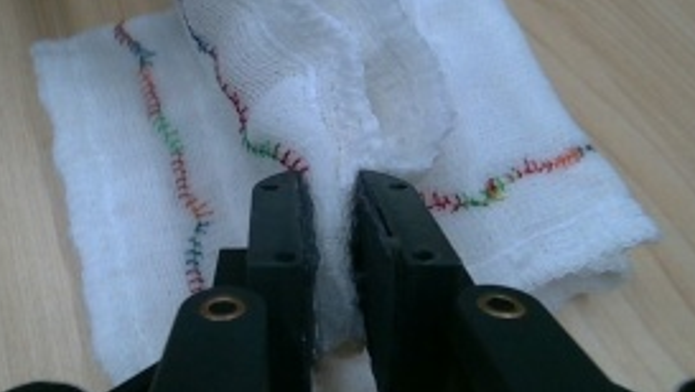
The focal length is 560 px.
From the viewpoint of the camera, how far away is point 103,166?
154 mm

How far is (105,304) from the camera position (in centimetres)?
13.7

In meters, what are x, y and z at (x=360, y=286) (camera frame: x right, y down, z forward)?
(0.002, 0.015, 0.094)

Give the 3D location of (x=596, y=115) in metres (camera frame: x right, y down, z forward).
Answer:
(0.082, -0.027, 0.193)

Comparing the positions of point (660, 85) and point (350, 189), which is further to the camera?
point (660, 85)

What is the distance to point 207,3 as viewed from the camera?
11.6cm

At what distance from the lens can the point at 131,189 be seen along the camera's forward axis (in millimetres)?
152

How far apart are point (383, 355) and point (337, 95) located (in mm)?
51

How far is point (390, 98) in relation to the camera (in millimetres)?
114

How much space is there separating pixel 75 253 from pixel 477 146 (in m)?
0.107

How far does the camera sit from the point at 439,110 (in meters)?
0.113

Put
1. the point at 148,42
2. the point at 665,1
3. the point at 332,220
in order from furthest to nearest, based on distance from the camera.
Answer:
1. the point at 665,1
2. the point at 148,42
3. the point at 332,220

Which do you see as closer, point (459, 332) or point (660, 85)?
point (459, 332)

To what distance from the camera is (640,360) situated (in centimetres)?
15.6

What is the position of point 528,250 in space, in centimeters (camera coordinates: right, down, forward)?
(4.2, 1.3, 13.6)

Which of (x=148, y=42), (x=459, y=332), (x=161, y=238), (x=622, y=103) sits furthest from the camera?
(x=622, y=103)

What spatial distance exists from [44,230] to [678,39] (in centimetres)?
22.7

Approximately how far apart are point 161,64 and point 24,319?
85 mm

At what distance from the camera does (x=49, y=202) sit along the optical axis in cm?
14.6

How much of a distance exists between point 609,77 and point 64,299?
0.189 m

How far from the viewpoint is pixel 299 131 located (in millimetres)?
104

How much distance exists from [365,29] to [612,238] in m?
0.078
